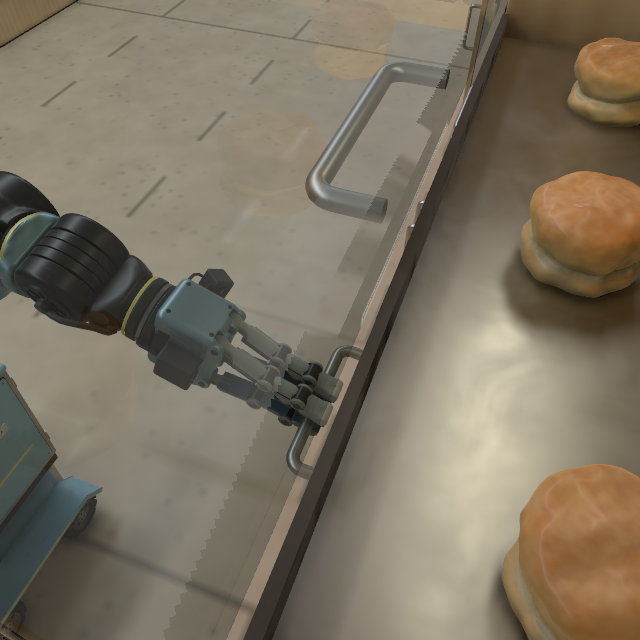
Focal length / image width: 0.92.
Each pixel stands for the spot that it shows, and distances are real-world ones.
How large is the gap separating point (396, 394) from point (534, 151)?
0.240 m

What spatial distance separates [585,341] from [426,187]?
7.804 ft

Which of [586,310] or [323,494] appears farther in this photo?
[586,310]

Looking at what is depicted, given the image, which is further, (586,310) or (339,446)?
(586,310)

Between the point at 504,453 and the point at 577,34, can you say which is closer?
the point at 504,453

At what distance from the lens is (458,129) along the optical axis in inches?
15.98

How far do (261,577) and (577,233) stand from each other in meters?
1.414

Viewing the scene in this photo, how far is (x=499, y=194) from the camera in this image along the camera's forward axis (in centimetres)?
39.1

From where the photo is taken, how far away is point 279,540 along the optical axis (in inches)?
61.52

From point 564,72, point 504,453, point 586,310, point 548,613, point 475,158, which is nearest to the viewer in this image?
point 548,613

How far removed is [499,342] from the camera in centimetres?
30.7

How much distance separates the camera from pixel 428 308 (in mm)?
323

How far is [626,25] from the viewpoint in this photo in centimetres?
50.8

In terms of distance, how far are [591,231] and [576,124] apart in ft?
0.621

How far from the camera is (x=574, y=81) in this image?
1.618ft

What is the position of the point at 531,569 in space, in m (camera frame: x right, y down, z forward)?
(0.070, 0.083, 0.196)

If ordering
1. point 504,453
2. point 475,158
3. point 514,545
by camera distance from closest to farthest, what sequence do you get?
point 514,545 < point 504,453 < point 475,158

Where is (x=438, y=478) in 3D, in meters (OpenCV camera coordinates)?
(0.051, 0.069, 0.257)

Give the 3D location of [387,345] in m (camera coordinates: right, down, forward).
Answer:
(0.035, 0.013, 0.306)

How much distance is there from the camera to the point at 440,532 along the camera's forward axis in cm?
24.1

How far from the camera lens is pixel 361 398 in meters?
0.271

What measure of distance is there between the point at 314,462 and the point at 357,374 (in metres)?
1.495

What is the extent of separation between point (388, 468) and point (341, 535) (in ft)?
0.120
